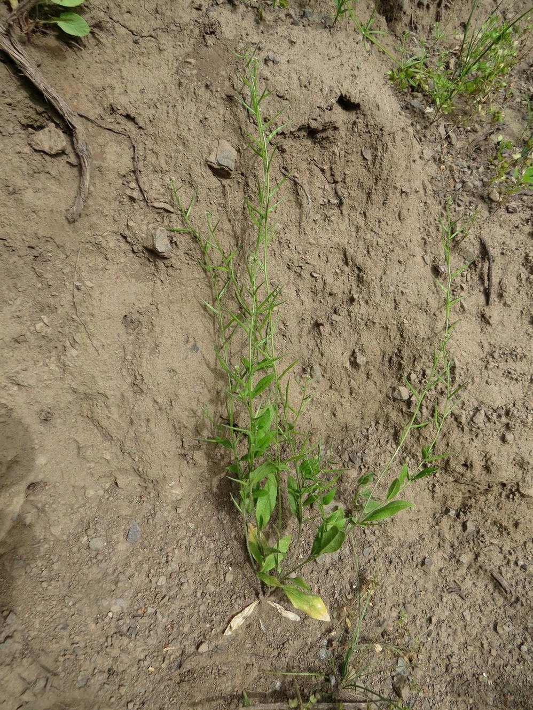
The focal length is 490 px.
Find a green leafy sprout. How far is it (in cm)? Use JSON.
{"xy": [279, 395], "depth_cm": 41.8}
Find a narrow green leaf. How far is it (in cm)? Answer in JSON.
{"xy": [266, 501], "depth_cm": 37.4}
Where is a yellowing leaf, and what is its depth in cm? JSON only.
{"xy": [307, 604], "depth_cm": 36.7}
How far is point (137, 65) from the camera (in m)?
0.39
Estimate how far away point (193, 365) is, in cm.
42.7
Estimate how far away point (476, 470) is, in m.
0.41
